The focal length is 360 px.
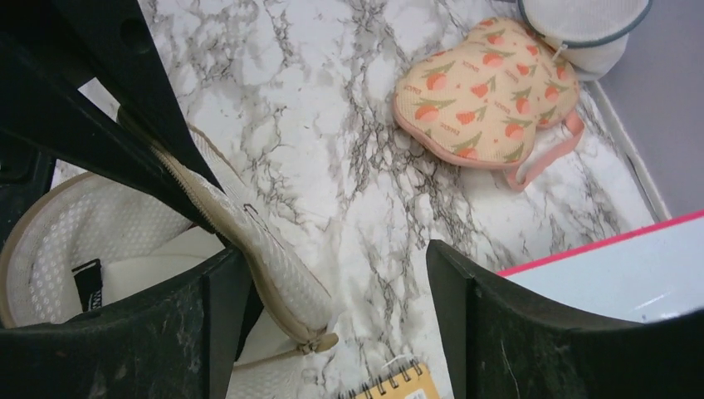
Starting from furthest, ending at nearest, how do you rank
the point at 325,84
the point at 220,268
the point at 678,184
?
the point at 678,184
the point at 325,84
the point at 220,268

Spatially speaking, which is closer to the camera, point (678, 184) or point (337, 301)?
point (337, 301)

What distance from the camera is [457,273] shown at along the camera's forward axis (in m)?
0.106

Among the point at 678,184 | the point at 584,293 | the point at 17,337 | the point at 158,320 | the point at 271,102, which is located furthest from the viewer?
the point at 678,184

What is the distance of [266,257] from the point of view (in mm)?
141

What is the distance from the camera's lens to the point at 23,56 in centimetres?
8.3

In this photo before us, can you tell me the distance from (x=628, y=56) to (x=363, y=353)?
0.595 meters

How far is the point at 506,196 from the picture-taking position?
0.441 m

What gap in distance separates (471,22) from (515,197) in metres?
0.310

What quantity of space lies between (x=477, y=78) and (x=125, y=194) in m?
0.384

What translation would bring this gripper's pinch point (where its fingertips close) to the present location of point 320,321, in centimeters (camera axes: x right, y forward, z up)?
(-0.9, 1.9, -3.7)

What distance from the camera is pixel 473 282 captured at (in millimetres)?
96

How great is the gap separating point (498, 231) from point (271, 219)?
257 mm

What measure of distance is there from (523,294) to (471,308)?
13mm

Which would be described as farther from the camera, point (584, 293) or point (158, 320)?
point (584, 293)

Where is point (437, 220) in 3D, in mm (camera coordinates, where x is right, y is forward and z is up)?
(92, 404, -21)

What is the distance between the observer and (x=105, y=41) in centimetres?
9.2

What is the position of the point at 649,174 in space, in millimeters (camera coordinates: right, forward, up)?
(433, 522, 40)

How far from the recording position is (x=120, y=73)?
0.325 feet

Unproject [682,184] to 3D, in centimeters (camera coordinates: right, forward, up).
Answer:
(44.7, 48.4, 2.4)

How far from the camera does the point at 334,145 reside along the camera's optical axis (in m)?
0.415

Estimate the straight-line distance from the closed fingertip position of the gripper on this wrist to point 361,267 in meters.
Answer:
0.218

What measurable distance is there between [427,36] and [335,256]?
0.367 m

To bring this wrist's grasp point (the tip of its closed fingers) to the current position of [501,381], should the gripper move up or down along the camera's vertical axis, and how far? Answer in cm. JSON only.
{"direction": "down", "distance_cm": 2.0}

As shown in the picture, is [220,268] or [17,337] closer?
[17,337]

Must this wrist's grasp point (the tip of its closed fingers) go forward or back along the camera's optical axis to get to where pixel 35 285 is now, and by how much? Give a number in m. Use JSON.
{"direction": "forward", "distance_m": 0.037}

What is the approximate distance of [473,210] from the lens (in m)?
0.421
